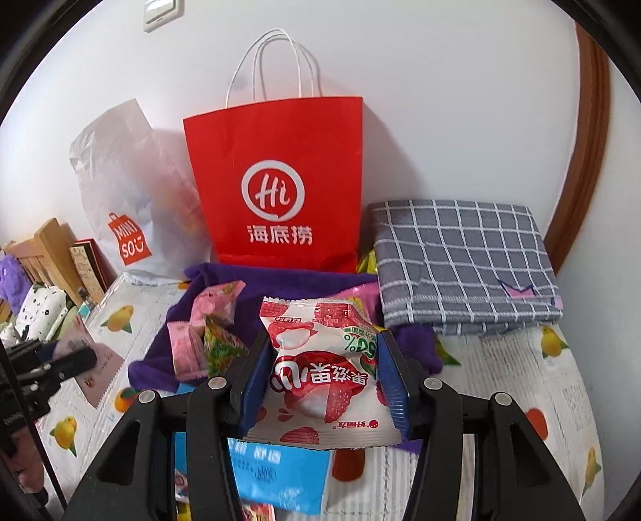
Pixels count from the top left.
Estimate the distance between the camera and the spot at pixel [372, 450].
Looking through the camera, the spot at pixel [372, 450] is about 8 in away.

From where this photo was taken, how far away is the spot at pixel [338, 280]?
The spot at pixel [338, 280] sits 14 in from the camera.

Report the depth value at the spot at pixel [236, 327].
Measured from the camera, the spot at pixel [236, 327] is 12 in away.

Distance of the spot at pixel [272, 481] from the lens?
Relative to the camera, the spot at pixel [272, 481] sits at a depth of 5 in.

Between the spot at pixel [371, 183] and the spot at pixel [176, 400], which is nearer the lens?
The spot at pixel [176, 400] and the spot at pixel [371, 183] differ in depth, and the closer of them is the spot at pixel [176, 400].

How far is the spot at pixel [212, 280] from me, looking through this camera?
The spot at pixel [212, 280] is at a depth of 14 in.

